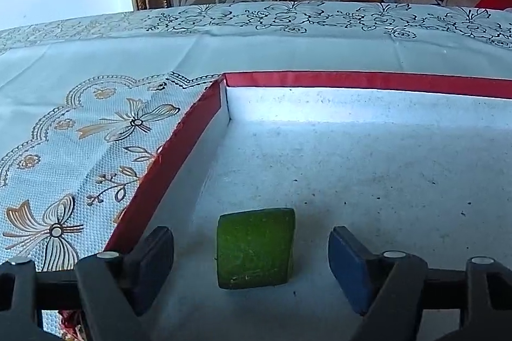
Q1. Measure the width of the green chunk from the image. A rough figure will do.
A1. 1 inch.

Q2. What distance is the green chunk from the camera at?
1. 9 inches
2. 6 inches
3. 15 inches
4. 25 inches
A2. 2

